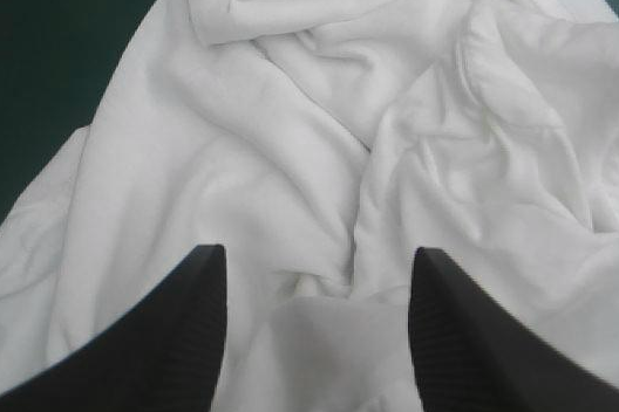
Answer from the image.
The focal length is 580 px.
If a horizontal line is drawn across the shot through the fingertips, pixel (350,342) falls below it.
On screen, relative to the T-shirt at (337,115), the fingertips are lower.
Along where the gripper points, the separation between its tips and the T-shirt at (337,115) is 10.1 cm.
